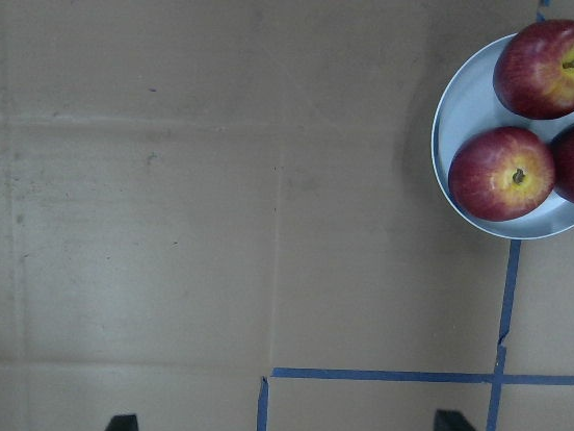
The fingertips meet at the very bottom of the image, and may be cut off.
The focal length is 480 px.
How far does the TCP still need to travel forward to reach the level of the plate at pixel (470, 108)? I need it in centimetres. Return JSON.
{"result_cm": 29.7}

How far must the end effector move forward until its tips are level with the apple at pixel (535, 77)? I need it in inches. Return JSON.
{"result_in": 9.2}

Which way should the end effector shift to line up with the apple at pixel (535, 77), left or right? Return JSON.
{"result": "right"}

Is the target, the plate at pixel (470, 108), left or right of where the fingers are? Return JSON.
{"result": "right"}

